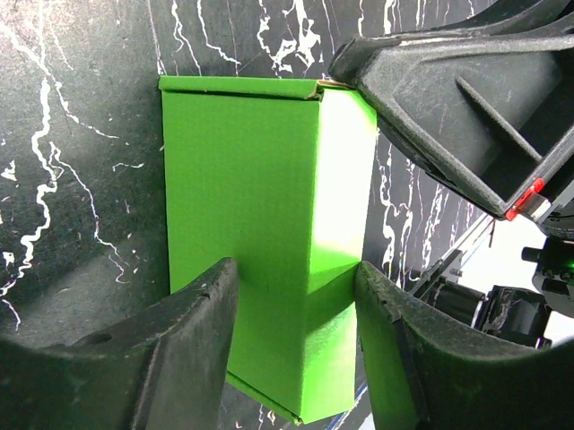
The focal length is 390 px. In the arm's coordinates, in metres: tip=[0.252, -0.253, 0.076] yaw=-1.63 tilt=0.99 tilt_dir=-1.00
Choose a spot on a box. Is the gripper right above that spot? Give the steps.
Box: at (271, 138)
Where the gripper would land: (293, 264)
Error right in the image ≈ -0.012 m
Error up in the image ≈ 0.049 m
Image right, in the arm's axes = (cos(yaw), sin(yaw)) = (cos(-1.63), sin(-1.63)) = (-0.059, -0.998)
Image up, in the arm's axes = (-sin(yaw), cos(yaw)) = (0.998, -0.059)
Move = error right × image right + error up × image up = -0.012 × (-0.059, -0.998) + 0.049 × (0.998, -0.059) = (0.050, 0.009) m
Target = tip + move = (0.252, -0.253) + (0.050, 0.009) = (0.302, -0.244) m
Distance to move = √(0.050² + 0.009²) = 0.051 m
Lined up (within 0.02 m)? 0.051 ≥ 0.02, so no
